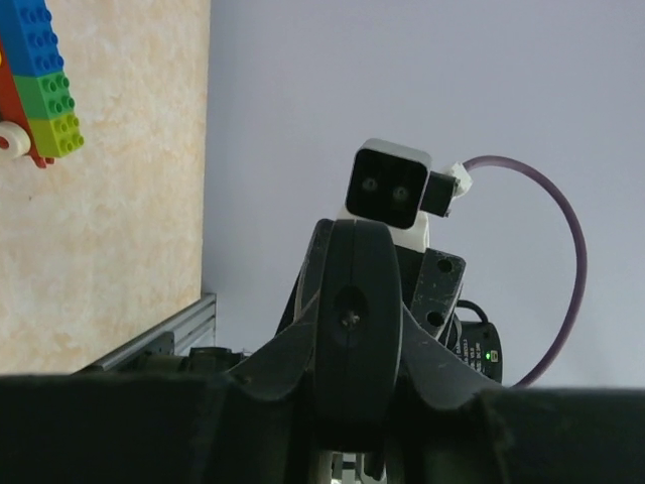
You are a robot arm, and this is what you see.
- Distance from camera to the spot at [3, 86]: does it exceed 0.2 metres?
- yes
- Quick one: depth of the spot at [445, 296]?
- 20.7 centimetres
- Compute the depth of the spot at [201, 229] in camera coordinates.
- 82.8 centimetres
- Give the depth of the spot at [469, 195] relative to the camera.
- 84.1 centimetres
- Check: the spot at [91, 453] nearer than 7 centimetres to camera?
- yes
